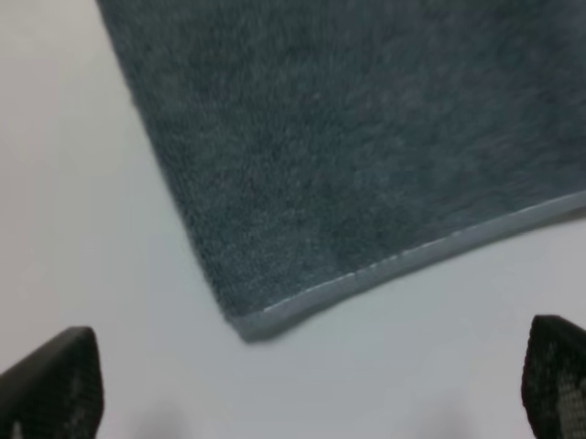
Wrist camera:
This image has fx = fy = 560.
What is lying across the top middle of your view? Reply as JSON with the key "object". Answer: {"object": "dark grey cloth"}
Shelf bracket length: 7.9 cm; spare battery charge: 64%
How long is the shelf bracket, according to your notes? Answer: The shelf bracket is 7.9 cm long.
Less than 10 cm from the camera: is that where the towel at [348, 137] is? (Y/N) Answer: N
dist the towel at [348, 137] to the spot at pixel [309, 409] in cm? Answer: 9.6 cm
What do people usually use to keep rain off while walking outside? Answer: An umbrella
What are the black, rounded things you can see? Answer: They look like the tips of your own gripper's fingers.
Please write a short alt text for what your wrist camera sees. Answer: A piece of dark fabric lies on a pale surface, with the black tips of a gripper at the lower corners.
What depth would a depth sensor at the camera report for the spot at pixel [284, 98] in cm? Answer: 19.0 cm
